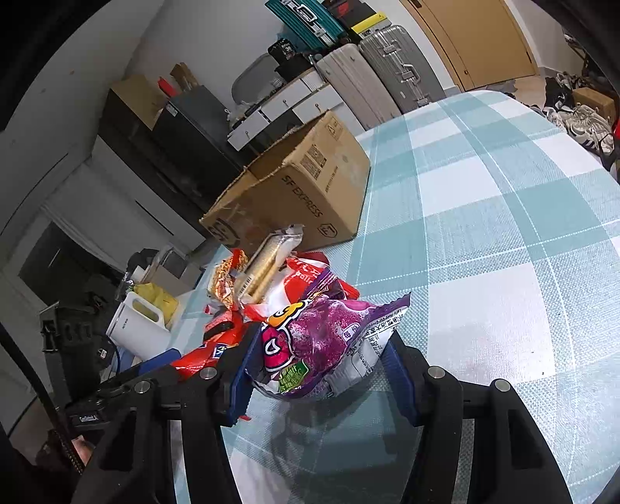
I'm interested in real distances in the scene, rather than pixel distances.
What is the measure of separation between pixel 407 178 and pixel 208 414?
302mm

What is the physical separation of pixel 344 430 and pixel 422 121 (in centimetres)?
47.9

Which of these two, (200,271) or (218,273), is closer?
(218,273)

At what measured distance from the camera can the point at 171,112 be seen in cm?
153.9

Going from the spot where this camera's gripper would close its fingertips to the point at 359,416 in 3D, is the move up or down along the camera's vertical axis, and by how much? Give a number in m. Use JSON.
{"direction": "down", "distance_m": 0.065}

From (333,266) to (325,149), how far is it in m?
0.136

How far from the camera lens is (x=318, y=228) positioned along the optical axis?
10.25 inches

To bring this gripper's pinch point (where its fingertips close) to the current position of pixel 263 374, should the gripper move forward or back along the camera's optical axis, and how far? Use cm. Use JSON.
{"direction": "back", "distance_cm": 3.1}

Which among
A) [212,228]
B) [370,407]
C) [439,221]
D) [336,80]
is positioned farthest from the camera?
[336,80]

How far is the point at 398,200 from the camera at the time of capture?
25.3 centimetres

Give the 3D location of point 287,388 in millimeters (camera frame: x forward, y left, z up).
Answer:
(94, 15, -52)

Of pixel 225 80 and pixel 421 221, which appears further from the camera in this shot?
pixel 225 80

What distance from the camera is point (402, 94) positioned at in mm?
1494

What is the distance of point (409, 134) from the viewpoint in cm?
35.0

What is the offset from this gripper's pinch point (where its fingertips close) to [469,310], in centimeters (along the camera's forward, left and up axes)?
(0.5, -9.7, 0.9)

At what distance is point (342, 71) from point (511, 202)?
1997 millimetres

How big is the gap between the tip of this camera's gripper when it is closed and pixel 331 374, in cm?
3.4

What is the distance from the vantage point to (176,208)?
270.4 cm

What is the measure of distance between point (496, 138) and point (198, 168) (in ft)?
8.564

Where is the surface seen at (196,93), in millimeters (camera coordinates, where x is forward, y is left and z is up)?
(1655, 1242, 1743)

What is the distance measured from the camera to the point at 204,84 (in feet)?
5.699

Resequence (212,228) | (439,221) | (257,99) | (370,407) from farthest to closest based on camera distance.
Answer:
(257,99), (212,228), (439,221), (370,407)

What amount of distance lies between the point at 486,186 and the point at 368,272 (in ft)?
0.488

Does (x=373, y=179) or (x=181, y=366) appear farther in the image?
(x=373, y=179)

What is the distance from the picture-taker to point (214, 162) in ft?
6.626

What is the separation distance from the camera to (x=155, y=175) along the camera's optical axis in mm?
2288

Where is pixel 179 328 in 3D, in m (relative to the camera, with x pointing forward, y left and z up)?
(0.472, 0.330, -0.140)
